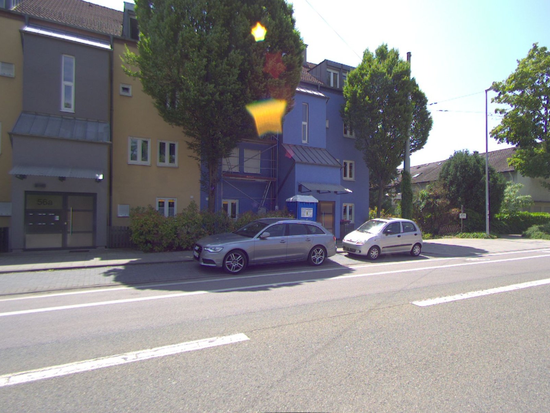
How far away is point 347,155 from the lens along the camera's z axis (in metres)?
21.9

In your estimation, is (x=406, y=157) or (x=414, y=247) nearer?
(x=414, y=247)

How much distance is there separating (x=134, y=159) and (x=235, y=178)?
500 centimetres

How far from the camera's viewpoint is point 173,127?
17.2m

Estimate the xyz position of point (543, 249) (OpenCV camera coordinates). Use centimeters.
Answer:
(1253, 191, 1493)

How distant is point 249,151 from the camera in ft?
62.6

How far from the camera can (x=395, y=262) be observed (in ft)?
36.9

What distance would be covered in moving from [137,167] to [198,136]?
12.0 ft

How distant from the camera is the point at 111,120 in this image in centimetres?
1603

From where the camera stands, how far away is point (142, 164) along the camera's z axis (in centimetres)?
1659

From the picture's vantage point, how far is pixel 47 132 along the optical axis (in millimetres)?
12888

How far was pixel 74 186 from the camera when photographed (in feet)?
43.2

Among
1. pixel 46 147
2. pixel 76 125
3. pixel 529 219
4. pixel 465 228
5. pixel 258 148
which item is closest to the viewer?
pixel 46 147

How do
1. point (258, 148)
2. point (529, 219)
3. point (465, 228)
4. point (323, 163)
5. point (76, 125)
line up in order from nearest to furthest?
point (76, 125) → point (323, 163) → point (258, 148) → point (465, 228) → point (529, 219)

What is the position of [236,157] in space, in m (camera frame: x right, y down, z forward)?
(-2.05, -2.54, 18.66)

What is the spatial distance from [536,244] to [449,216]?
30.7ft

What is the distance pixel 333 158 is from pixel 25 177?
45.0 ft

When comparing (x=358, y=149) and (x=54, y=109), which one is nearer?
(x=54, y=109)

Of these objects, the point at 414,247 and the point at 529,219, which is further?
the point at 529,219

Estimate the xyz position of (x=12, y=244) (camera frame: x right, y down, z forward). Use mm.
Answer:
(-9039, 1254, 12389)

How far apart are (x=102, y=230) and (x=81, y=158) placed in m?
2.71

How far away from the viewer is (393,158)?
19946 millimetres

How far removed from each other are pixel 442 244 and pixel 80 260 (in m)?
15.9
